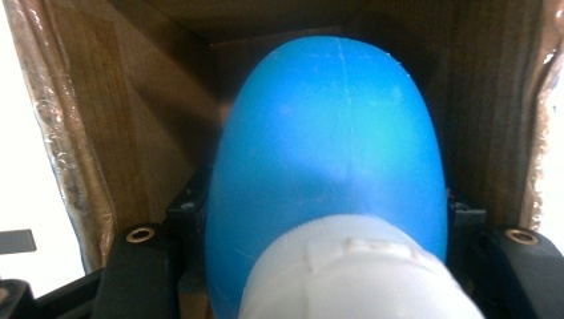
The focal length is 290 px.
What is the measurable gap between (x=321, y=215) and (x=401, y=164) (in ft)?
0.075

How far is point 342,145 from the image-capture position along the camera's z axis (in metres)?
0.065

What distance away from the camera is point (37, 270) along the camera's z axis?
247 millimetres

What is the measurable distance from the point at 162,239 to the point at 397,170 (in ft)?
0.188

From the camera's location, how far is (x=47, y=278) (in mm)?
249

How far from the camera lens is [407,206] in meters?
0.068

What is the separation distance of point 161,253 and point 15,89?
9.45 inches

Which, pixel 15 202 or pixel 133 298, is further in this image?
pixel 15 202

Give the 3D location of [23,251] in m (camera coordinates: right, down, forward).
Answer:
(-0.219, 0.079, 0.243)

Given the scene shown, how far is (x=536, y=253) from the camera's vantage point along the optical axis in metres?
0.061

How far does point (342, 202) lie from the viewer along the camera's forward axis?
65mm

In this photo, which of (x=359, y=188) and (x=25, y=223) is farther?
(x=25, y=223)

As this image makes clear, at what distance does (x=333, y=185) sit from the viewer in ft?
0.210

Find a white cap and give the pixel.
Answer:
(359,273)

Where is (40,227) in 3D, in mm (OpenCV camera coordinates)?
(-201, 57, 239)

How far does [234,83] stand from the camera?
203 millimetres

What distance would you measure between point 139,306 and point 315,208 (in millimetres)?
39

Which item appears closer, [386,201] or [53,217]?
[386,201]
